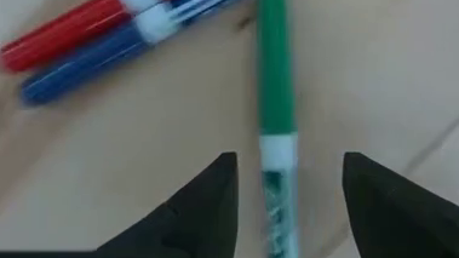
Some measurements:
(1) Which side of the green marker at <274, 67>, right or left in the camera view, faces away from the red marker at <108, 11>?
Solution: right
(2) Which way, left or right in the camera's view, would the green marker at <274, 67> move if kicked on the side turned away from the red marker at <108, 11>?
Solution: left
